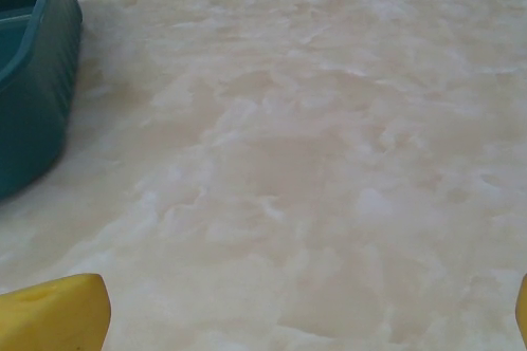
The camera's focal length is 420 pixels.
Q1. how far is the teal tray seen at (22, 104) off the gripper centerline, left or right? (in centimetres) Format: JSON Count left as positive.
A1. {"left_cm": 13.9}

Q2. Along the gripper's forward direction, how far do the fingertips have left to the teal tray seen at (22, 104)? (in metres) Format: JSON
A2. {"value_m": 0.117}

